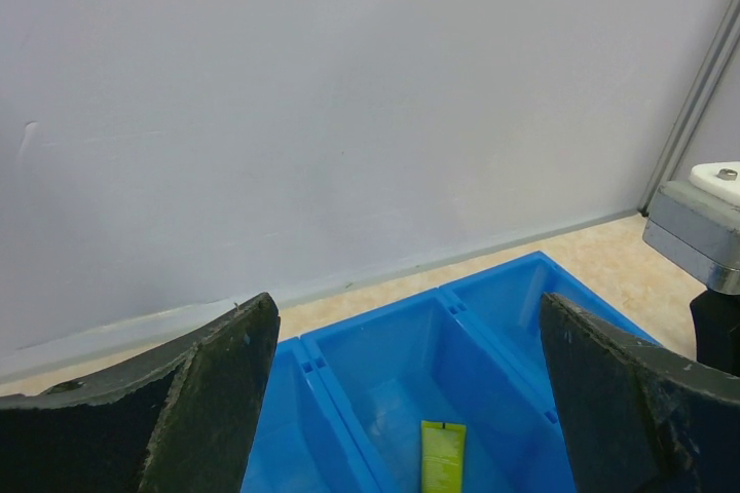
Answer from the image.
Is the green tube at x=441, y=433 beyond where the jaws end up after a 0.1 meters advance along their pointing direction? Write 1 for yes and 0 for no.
0
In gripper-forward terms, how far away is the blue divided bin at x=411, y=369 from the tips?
Something like 13.9 centimeters.
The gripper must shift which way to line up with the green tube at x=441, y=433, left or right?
Right, no doubt.
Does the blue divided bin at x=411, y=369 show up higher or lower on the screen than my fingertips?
The blue divided bin at x=411, y=369 is lower in the shot.
